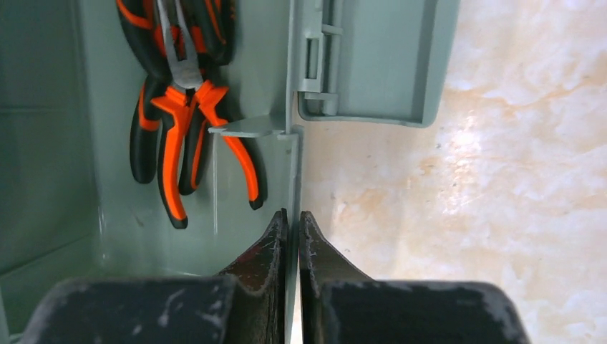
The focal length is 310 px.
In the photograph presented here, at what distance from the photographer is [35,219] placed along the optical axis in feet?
0.679

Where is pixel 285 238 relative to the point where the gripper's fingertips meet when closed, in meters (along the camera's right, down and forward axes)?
(-0.002, 0.001, -0.043)

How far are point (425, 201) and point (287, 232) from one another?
0.146 meters

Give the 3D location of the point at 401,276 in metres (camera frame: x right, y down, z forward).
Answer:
(0.076, 0.079, 0.240)

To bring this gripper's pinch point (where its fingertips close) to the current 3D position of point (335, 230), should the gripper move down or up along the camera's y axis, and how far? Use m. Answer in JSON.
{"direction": "down", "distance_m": 0.023}

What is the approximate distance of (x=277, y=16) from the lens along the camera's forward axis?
202 mm

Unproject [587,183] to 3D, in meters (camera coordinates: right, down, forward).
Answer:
(0.187, 0.006, 0.201)

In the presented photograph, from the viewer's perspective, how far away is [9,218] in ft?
0.633

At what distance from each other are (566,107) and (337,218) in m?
0.166

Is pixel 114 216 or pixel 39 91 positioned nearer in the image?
pixel 39 91

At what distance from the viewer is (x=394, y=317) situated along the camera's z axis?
3.2 cm

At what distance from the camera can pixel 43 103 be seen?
0.682 feet

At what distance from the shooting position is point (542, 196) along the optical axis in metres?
0.208

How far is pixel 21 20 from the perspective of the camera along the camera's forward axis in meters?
0.194

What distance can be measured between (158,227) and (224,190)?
6.7 cm

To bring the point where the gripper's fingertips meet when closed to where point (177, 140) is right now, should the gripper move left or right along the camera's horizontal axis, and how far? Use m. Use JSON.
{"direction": "left", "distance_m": 0.076}

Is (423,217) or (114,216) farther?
(114,216)

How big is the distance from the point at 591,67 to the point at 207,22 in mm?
235

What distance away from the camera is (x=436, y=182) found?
21.9cm

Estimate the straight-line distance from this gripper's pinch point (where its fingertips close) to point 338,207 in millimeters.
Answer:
93

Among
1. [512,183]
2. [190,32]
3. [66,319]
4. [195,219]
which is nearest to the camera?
[66,319]

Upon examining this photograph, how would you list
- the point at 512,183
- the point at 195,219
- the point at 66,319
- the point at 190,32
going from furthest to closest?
the point at 195,219, the point at 512,183, the point at 190,32, the point at 66,319

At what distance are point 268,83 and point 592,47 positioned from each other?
7.88 inches

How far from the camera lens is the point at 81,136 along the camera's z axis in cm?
23.2

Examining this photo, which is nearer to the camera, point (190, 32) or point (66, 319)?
point (66, 319)

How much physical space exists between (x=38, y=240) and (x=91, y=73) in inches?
4.93

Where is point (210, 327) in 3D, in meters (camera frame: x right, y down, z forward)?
(-0.009, 0.015, 0.031)
